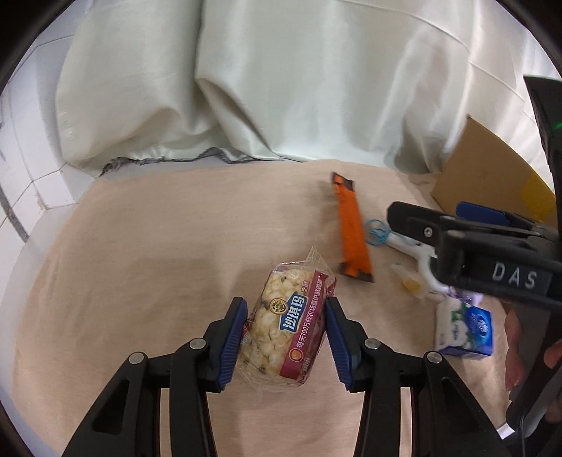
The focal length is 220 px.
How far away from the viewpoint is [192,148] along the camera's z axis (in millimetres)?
316

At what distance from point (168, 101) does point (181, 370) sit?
1.010 feet

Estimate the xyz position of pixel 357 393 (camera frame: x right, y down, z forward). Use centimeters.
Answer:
(5.4, 11.1, 12.9)

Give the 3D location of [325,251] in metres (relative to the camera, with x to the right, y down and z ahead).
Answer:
(0.040, 0.006, 0.215)

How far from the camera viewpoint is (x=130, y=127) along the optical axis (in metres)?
0.218

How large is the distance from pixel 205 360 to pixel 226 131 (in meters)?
0.300

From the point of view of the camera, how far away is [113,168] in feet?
0.998

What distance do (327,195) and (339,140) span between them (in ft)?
0.470

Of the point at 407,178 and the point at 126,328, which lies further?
the point at 407,178

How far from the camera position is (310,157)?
0.342m

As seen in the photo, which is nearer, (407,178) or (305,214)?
(305,214)

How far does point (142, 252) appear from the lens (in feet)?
0.630

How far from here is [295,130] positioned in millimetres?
314

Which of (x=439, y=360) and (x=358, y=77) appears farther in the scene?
(x=358, y=77)

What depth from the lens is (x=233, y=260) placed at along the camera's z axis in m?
0.198

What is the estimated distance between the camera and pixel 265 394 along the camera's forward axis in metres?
0.126

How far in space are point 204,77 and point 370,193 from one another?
27.4cm
